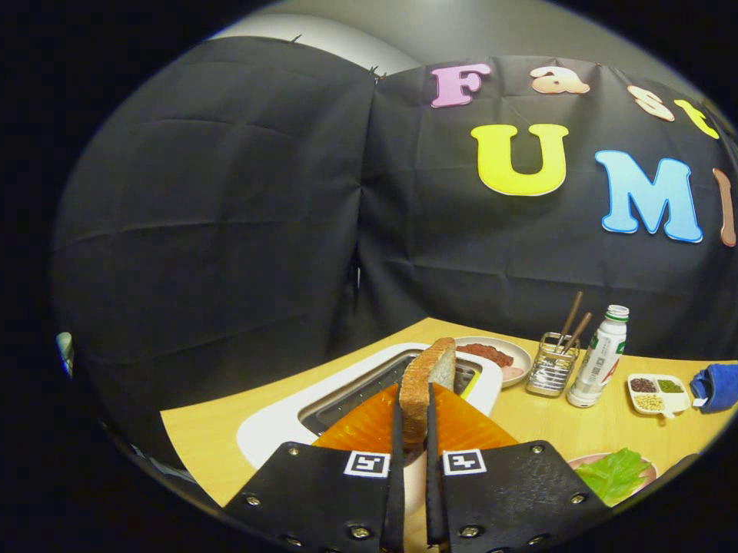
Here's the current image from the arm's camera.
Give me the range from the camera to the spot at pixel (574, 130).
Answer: roughly 0.443 m
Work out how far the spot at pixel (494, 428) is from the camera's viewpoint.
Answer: roughly 0.075 m
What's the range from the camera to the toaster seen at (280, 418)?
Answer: roughly 0.131 m
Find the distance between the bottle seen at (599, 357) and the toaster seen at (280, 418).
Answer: roughly 0.407 m
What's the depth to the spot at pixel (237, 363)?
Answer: roughly 0.701 m
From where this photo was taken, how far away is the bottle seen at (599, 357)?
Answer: roughly 0.233 m
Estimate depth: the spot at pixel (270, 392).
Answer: roughly 0.429 m
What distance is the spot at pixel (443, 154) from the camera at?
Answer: roughly 0.765 m
